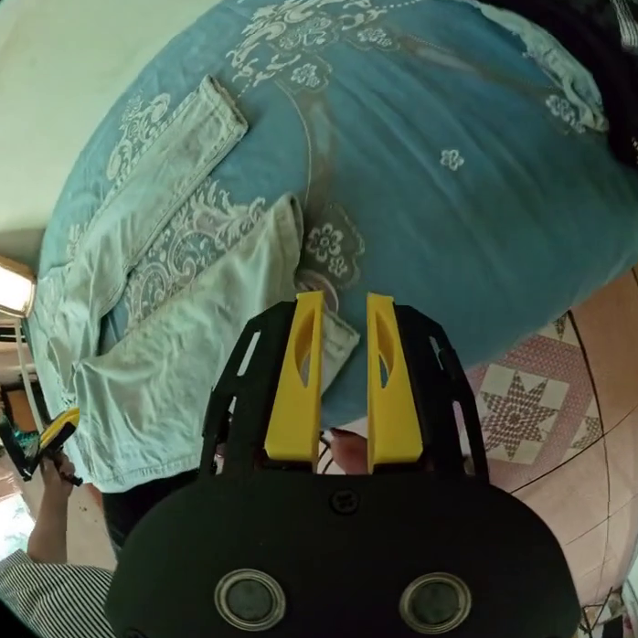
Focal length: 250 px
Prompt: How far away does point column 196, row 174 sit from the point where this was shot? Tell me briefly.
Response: Roughly 342 millimetres.

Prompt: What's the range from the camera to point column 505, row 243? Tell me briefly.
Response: 205 millimetres, roughly.

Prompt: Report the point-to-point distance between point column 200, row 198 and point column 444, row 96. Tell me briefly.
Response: Looks like 369 millimetres.

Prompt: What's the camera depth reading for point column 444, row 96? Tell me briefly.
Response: Depth: 206 millimetres.

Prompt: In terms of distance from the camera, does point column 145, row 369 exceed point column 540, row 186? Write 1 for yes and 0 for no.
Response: 1

